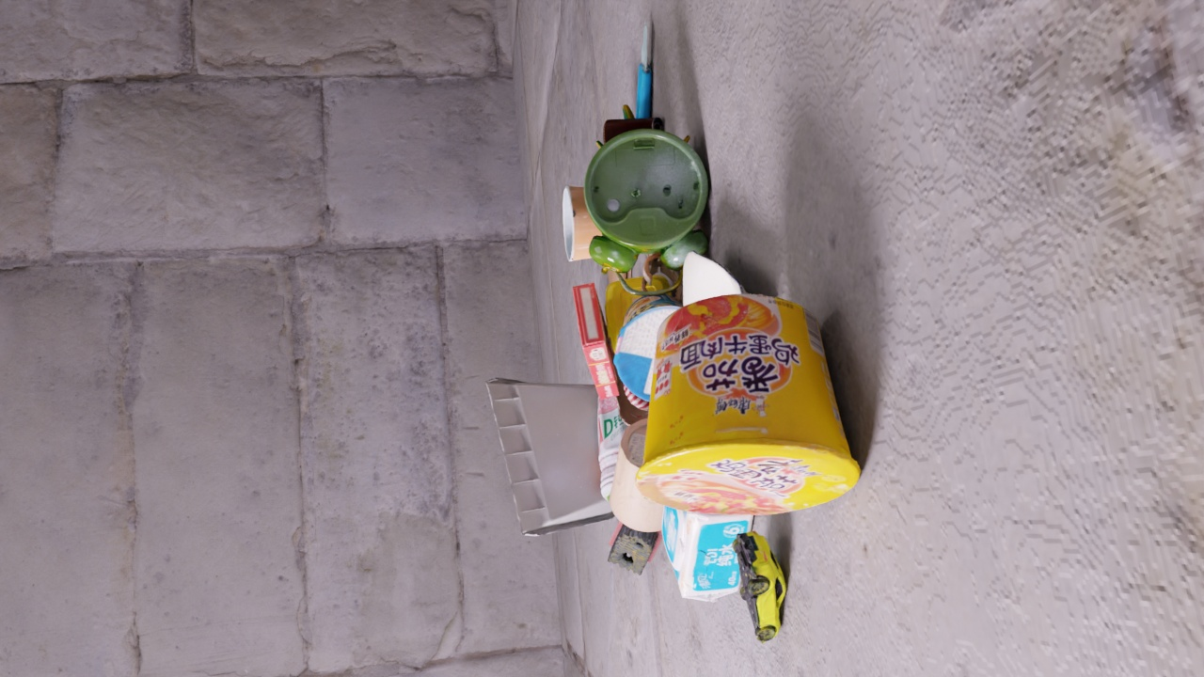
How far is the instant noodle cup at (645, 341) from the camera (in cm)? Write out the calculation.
Edges: (666, 295), (634, 396)
True span ~ 10.6 cm
Span in pixels = sqrt((666 - 634)**2 + (396 - 295)**2) = 106 px
Focal length ~ 860 px
Depth = focal length * true span / span in pixels = 860 * 10.6 / 106 = 86.0 cm
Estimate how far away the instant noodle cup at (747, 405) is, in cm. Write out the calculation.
Edges: (637, 470), (860, 469)
True span ~ 14.4 cm
Span in pixels = sqrt((860 - 637)**2 + (470 - 469)**2) = 223 px
Depth = focal length * true span / span in pixels = 860 * 14.4 / 223 = 55.5 cm
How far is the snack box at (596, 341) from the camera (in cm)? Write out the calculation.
Edges: (581, 284), (607, 398)
True span ~ 13.1 cm
Span in pixels = sqrt((607 - 581)**2 + (398 - 284)**2) = 117 px
Depth = focal length * true span / span in pixels = 860 * 13.1 / 117 = 96.3 cm
